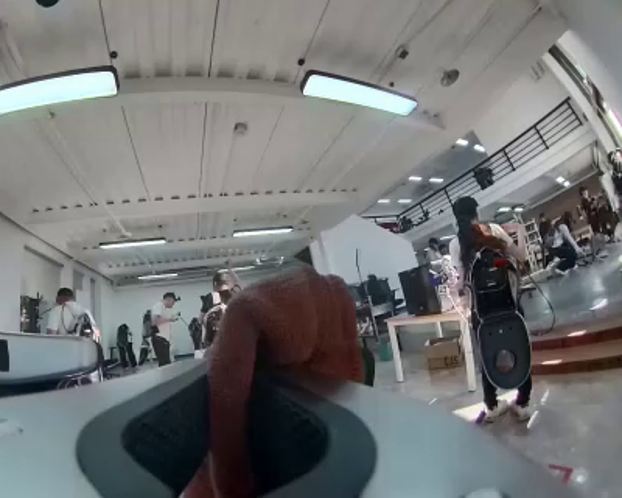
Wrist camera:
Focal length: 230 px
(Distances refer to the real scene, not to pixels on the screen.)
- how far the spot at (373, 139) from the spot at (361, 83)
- 147 cm
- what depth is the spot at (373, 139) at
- 317 cm
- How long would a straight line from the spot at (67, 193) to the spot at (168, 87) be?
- 229 cm
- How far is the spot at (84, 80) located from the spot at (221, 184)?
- 239 cm
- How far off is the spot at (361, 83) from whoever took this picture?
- 177 cm
